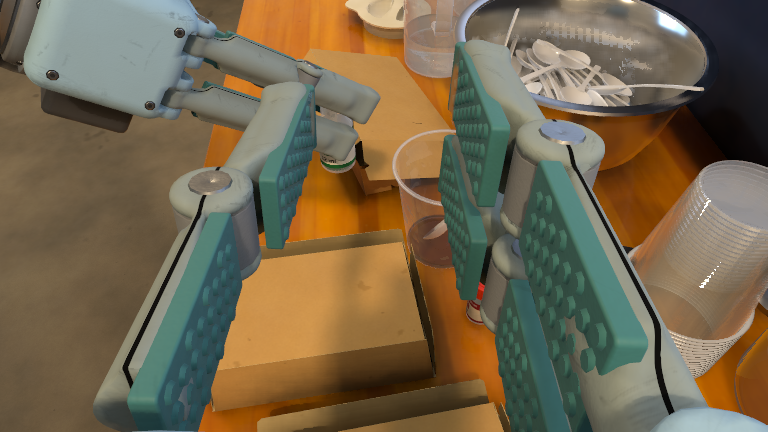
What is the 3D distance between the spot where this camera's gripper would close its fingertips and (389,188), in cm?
39.7

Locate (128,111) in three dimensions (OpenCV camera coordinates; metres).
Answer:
(-0.108, -0.044, 0.221)

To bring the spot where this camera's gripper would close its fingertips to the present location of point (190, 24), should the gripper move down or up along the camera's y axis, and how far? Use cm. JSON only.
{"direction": "up", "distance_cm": 6.1}

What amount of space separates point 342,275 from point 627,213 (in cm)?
30.3

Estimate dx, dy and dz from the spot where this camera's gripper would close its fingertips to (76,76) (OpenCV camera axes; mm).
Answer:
(-118, -38, 73)

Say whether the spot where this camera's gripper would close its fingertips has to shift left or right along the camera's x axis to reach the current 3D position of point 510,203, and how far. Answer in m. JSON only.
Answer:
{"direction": "right", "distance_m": 0.024}

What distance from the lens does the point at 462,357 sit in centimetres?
42.0

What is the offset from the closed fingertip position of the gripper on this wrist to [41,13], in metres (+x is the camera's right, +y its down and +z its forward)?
(-0.123, -0.057, 0.060)

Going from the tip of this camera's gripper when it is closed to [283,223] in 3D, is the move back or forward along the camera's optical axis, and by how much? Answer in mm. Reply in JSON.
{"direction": "back", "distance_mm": 21}

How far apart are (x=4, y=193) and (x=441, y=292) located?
1.70m

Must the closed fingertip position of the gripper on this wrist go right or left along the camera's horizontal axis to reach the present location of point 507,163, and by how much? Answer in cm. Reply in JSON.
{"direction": "right", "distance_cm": 2.6}

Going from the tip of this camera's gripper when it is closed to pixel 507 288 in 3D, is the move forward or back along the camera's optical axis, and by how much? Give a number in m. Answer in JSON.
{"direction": "back", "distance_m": 0.029}

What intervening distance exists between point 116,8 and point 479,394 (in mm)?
320

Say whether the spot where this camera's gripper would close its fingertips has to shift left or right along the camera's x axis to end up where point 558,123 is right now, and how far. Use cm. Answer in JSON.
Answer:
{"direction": "right", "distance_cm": 3.2}

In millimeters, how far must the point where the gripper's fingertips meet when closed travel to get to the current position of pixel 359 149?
469

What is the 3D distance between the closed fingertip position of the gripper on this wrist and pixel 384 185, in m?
0.39

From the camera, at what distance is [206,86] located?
244mm

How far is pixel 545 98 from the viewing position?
456 mm

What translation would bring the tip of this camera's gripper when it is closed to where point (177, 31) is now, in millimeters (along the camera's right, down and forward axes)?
(-82, -57, 79)

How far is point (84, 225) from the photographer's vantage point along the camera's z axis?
152.8 cm
